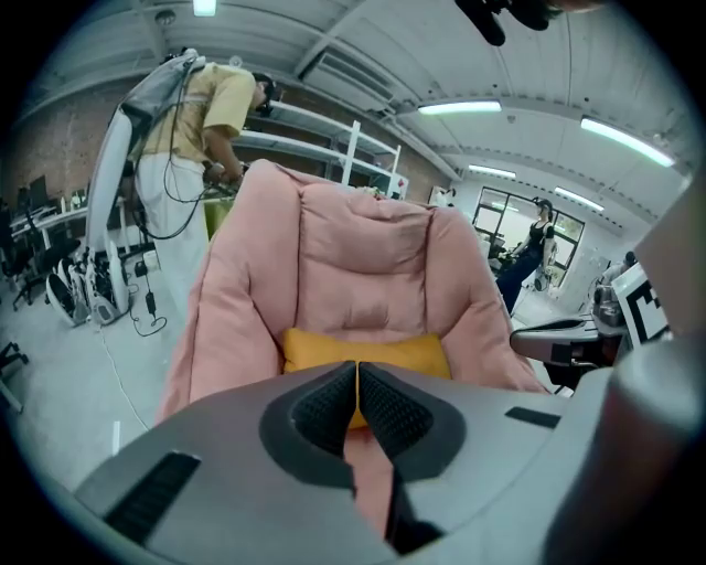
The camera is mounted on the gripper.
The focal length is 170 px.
The camera sees the point at <325, 129> at a depth of one hundred ninety-two centimetres.
Seen from the camera, the point at <352, 233> lies at a depth of thirty-seven centimetres.
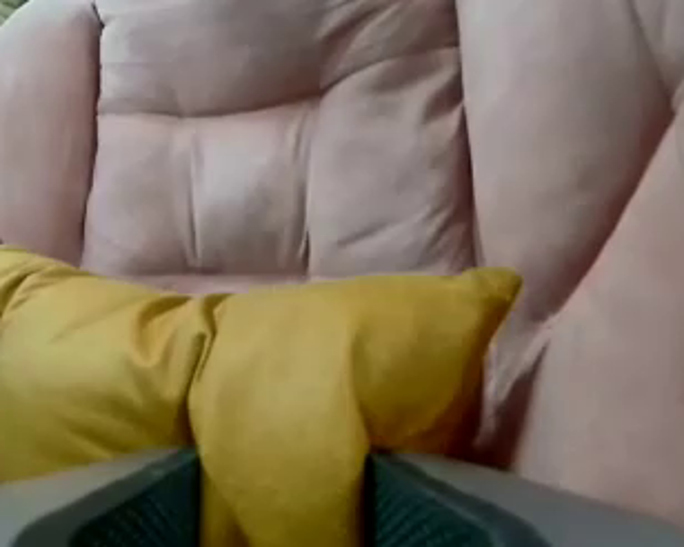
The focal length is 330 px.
The camera sees the point at <192, 170> at a depth of twenty-five centimetres.
Seen from the camera, the point at <169, 143> lies at a depth of twenty-six centimetres.
